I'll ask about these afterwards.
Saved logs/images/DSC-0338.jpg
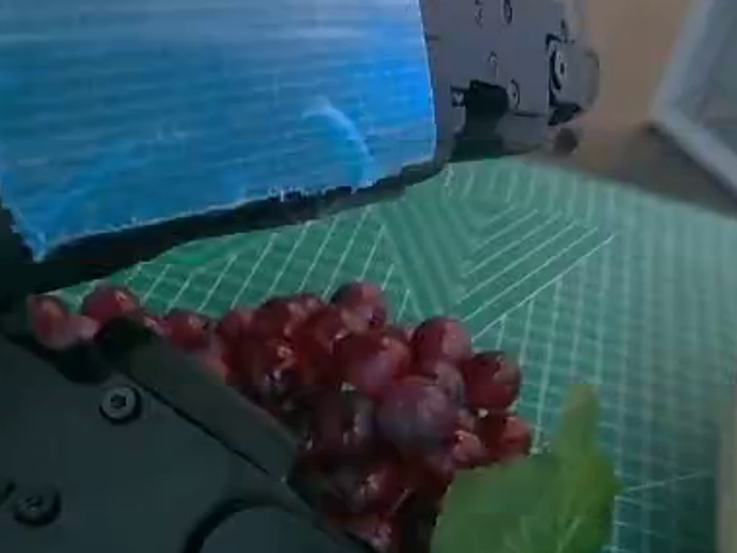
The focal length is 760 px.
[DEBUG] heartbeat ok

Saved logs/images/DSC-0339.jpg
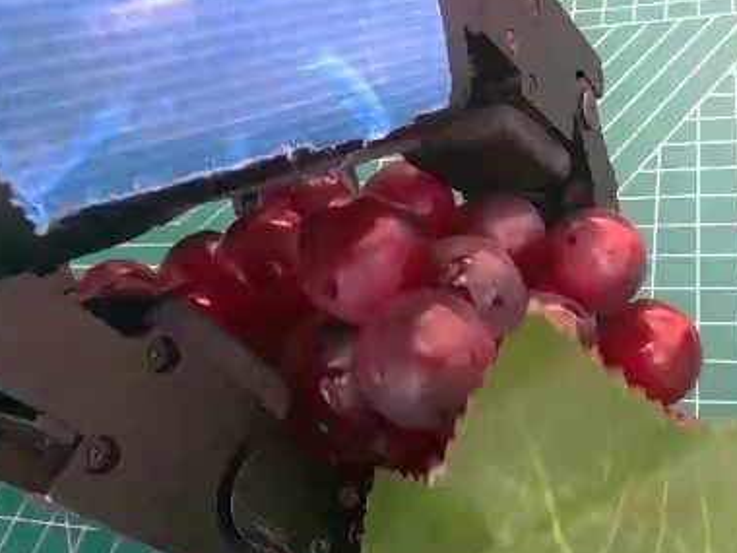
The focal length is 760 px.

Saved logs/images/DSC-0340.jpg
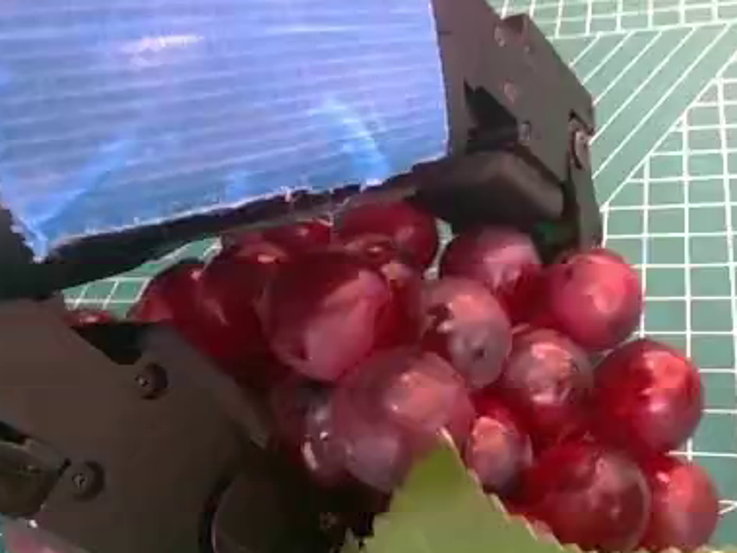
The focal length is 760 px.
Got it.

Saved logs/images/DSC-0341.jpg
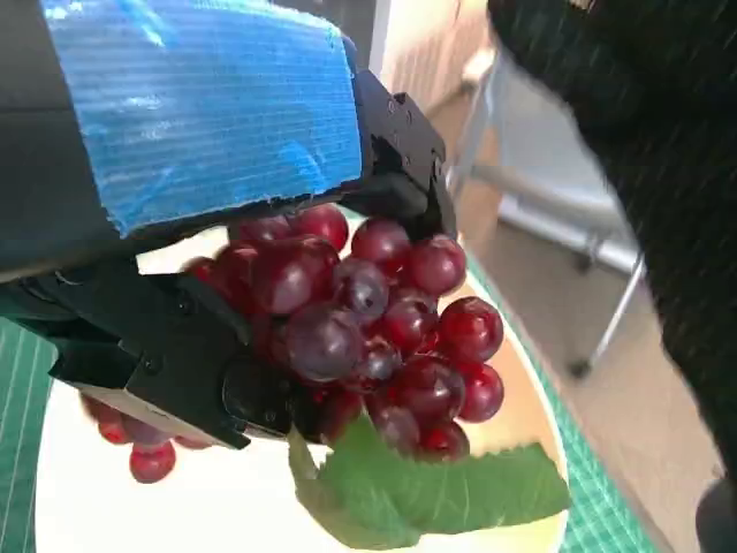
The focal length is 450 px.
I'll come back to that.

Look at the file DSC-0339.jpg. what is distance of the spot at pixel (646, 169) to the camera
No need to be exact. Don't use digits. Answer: eighteen centimetres
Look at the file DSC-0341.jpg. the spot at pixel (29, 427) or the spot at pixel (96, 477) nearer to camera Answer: the spot at pixel (96, 477)
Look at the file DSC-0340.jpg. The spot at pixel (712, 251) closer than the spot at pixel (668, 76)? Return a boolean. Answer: true
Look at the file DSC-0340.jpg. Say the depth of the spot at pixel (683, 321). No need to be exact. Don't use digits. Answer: sixteen centimetres
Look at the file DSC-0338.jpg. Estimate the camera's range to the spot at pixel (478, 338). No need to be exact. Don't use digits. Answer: twenty-nine centimetres
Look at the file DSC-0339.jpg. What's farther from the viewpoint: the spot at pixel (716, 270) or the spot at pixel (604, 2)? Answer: the spot at pixel (604, 2)
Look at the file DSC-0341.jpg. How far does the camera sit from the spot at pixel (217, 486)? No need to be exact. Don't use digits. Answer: twenty-three centimetres
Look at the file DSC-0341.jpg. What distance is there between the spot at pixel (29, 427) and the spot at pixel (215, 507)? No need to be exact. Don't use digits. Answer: eleven centimetres
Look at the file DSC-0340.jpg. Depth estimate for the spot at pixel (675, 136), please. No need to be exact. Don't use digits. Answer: twenty centimetres
